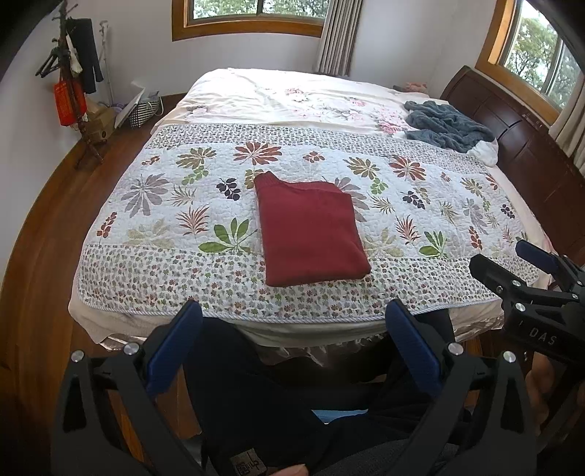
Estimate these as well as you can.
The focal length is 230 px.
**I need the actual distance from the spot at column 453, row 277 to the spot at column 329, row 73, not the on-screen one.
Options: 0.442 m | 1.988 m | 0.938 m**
1.988 m

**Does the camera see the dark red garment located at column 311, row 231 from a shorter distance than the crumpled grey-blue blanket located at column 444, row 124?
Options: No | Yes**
Yes

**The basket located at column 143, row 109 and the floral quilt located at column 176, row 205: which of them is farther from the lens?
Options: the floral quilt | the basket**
the basket

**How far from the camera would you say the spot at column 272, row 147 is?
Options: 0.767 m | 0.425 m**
0.767 m

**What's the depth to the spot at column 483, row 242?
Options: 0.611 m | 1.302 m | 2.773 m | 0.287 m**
0.611 m

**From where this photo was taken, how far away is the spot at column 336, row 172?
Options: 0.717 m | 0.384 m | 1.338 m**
0.717 m

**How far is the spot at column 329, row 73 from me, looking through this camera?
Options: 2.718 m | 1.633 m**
1.633 m

